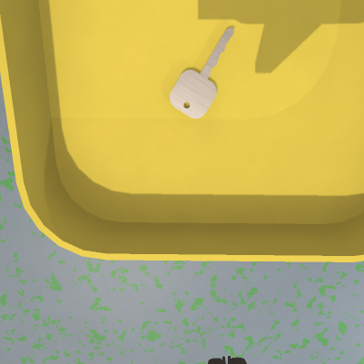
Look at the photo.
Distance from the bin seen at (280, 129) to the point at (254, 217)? 6.4 centimeters
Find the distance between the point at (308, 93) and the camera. 22.6 centimeters
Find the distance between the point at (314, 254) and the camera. 20.5 centimeters
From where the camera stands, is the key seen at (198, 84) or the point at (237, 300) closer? The key seen at (198, 84)
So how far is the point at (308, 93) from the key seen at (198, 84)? 7.1 centimeters
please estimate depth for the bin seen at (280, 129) 23.3 centimeters
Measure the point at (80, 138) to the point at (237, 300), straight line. 16.9 centimeters
